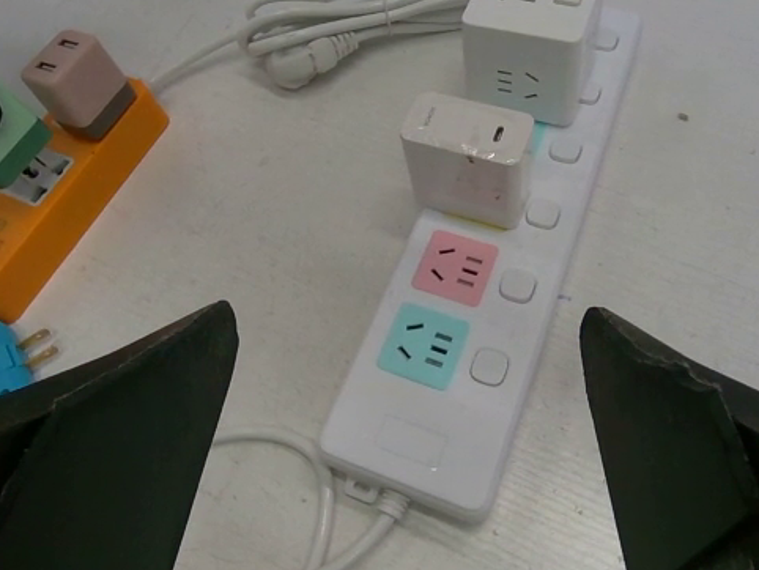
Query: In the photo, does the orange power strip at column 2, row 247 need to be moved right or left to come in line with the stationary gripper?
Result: right
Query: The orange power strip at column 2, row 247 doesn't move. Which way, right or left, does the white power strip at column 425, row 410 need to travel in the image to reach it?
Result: left
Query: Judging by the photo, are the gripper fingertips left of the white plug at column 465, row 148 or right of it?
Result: left
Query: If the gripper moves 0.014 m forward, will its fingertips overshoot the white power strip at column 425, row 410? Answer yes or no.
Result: no
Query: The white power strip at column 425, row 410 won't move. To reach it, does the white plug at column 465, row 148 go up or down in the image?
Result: down
